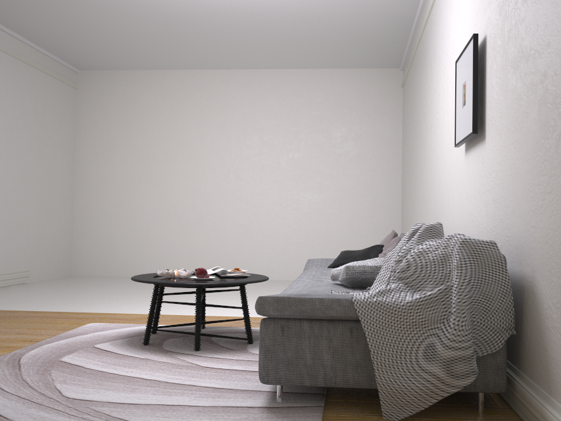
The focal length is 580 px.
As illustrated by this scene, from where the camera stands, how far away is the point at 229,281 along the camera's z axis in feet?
12.2

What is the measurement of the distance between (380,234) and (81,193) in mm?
4680

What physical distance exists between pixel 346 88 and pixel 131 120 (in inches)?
133

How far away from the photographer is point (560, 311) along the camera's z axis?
204 cm

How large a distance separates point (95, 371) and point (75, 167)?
668 cm

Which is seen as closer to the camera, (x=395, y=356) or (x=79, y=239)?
(x=395, y=356)

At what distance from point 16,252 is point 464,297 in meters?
6.77

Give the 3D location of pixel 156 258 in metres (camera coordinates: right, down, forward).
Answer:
(-1.91, 0.73, 9.05)

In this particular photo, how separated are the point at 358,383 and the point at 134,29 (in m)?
6.03

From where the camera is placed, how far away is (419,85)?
655 cm

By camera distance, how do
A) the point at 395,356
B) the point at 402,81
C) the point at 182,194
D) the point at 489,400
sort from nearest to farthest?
the point at 395,356, the point at 489,400, the point at 402,81, the point at 182,194

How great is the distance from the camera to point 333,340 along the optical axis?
8.30ft

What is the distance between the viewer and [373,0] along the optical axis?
20.2 ft

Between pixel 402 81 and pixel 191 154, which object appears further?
pixel 191 154

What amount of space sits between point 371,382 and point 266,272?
20.9ft

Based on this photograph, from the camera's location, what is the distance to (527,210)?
8.05ft

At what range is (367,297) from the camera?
8.20 ft

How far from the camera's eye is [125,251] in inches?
359

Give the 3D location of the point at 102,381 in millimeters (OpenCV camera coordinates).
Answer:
(-885, 855, 2944)

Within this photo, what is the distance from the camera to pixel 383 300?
2.47m

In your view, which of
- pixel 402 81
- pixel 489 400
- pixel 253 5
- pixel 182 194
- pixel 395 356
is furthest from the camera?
pixel 182 194

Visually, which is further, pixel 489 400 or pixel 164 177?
pixel 164 177

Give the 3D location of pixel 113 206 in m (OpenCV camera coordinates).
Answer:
(-2.59, -0.06, 9.16)
